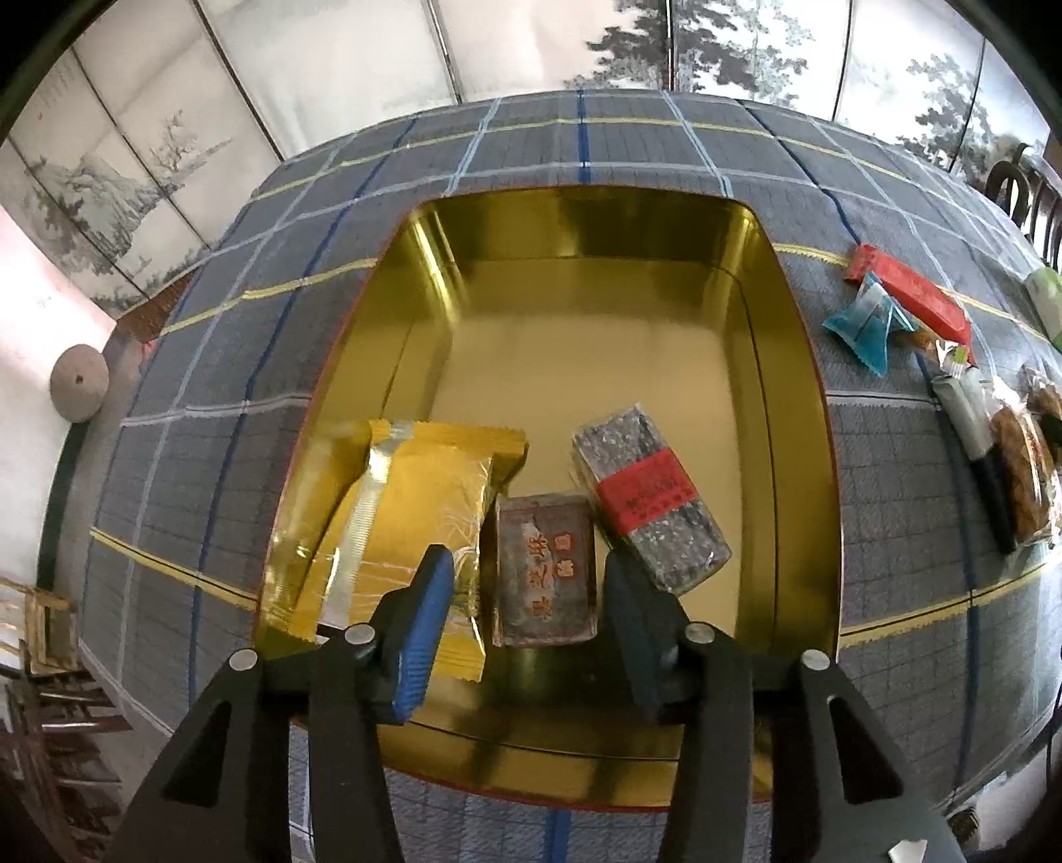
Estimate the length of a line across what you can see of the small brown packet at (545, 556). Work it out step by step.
Actual size ~ 4.9 cm
Opposite edges: (545, 494), (545, 646)
Size in the image = 646 - 494 = 152 px
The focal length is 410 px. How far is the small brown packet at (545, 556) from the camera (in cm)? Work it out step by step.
Depth = focal length * actual size / size in the image = 410 * 4.9 / 152 = 13.2 cm
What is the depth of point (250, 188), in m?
0.792
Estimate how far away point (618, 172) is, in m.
0.251
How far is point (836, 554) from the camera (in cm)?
8.9
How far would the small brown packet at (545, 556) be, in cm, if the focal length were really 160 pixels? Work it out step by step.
Depth = focal length * actual size / size in the image = 160 * 4.9 / 152 = 5.2 cm
